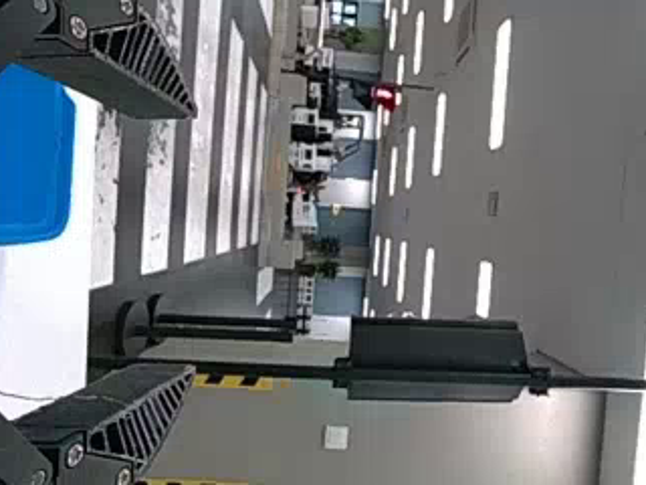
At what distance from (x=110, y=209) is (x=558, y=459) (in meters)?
2.653

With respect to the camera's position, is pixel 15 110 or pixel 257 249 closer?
pixel 15 110

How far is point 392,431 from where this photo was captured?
231.8 cm

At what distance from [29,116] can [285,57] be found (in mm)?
6508

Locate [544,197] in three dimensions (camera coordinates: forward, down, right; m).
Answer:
(3.270, -0.353, 1.720)

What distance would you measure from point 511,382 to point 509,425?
2.968 ft

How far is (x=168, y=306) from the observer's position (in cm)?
288.4

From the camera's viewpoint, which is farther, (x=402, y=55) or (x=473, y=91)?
(x=402, y=55)

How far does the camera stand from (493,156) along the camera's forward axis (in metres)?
4.319

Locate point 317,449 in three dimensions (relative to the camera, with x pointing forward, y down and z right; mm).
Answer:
(2320, 1099, -23)

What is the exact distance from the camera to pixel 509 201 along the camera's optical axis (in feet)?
12.698

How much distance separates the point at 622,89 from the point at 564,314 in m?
1.475

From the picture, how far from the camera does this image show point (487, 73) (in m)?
4.630

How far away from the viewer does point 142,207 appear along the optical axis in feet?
7.933

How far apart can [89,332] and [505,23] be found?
4.467m

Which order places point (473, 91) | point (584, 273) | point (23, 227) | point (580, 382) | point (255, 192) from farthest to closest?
point (255, 192)
point (473, 91)
point (584, 273)
point (580, 382)
point (23, 227)

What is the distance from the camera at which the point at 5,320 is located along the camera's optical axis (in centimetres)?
41.8

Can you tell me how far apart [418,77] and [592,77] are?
5.250 m

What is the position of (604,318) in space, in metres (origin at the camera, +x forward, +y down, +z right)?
(2.453, 0.449, 1.663)

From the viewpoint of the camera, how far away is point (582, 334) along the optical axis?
2667mm

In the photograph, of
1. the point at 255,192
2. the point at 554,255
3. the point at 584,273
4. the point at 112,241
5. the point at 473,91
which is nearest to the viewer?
the point at 112,241

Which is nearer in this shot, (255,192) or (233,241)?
(233,241)

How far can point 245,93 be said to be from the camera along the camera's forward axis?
15.597ft
